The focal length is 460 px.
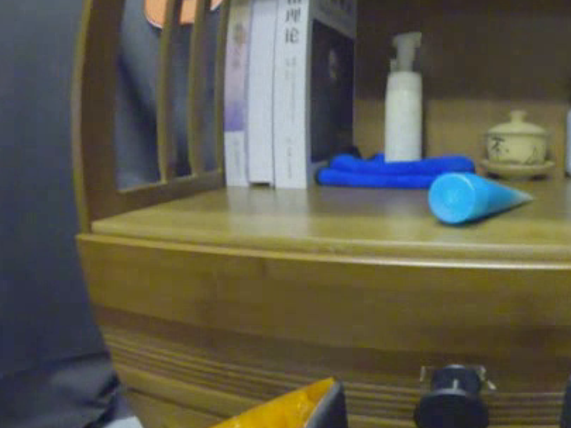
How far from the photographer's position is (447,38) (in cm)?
55.4

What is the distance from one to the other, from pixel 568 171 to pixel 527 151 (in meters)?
0.072

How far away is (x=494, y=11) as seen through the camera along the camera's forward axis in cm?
51.8

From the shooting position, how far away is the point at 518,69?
523 mm

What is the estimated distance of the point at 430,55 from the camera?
568 mm

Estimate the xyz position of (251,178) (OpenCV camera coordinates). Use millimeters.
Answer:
(-41, -46, 527)

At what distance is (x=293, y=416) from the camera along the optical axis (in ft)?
0.412

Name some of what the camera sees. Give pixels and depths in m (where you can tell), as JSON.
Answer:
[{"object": "blue tube", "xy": [474, 197]}, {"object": "wooden cabinet", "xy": [473, 313]}, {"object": "white pump bottle", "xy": [402, 96], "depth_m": 0.549}, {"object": "small lidded pot", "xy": [516, 142], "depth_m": 0.499}, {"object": "round dark knob", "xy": [453, 403]}, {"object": "folded blue cloth", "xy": [392, 171], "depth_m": 0.518}]

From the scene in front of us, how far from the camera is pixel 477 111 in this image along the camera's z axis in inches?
22.00

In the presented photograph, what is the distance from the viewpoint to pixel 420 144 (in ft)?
1.834

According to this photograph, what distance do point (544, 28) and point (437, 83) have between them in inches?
6.99

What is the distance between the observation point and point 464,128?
571 mm

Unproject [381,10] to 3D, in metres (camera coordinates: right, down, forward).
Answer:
(0.115, -0.334, 0.582)
